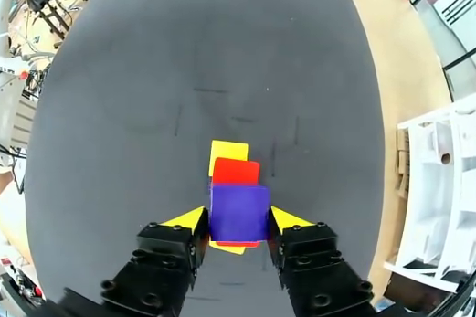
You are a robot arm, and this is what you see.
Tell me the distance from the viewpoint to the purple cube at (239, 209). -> 99 millimetres
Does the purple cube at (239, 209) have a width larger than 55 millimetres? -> No
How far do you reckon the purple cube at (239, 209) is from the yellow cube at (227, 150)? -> 66 millimetres
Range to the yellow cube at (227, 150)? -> 157 millimetres
